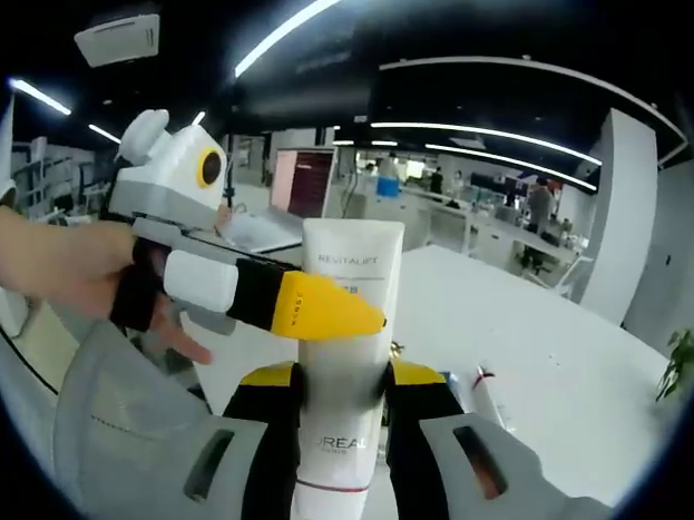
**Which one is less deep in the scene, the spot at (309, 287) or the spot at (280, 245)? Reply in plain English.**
In the comparison between the spot at (309, 287) and the spot at (280, 245), the closer to the camera is the spot at (309, 287).

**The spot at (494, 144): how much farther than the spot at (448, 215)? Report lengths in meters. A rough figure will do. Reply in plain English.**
From the camera, the spot at (494, 144) is more distant than the spot at (448, 215) by 1.99 m.

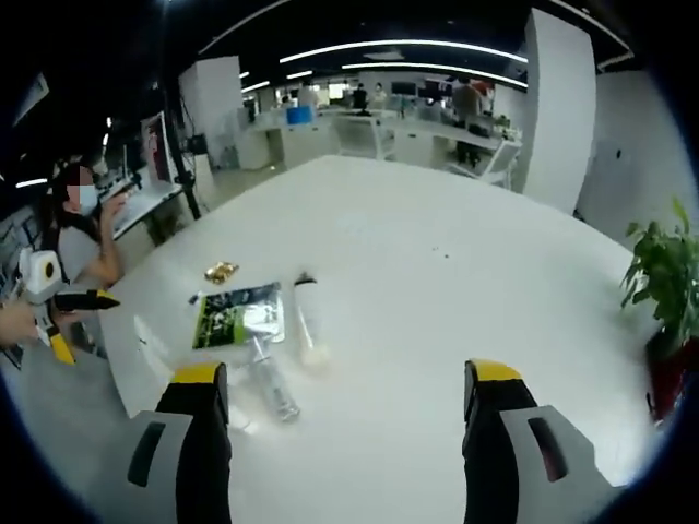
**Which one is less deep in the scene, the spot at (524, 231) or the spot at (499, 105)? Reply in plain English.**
In the comparison between the spot at (524, 231) and the spot at (499, 105), the closer to the camera is the spot at (524, 231).

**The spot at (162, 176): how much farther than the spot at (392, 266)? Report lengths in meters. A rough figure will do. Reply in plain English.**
From the camera, the spot at (162, 176) is more distant than the spot at (392, 266) by 0.12 m.

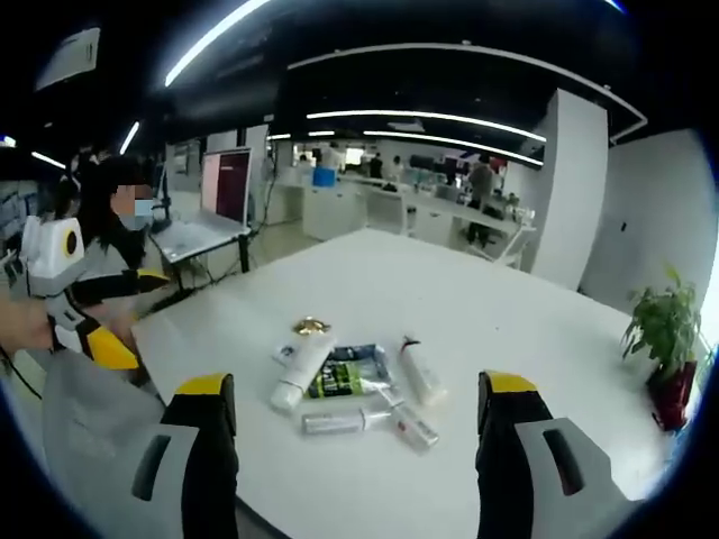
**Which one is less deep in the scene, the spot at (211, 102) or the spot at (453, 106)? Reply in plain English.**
In the comparison between the spot at (211, 102) and the spot at (453, 106), the closer to the camera is the spot at (211, 102).

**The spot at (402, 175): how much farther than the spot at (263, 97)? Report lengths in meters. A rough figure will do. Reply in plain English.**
From the camera, the spot at (402, 175) is more distant than the spot at (263, 97) by 4.70 m.

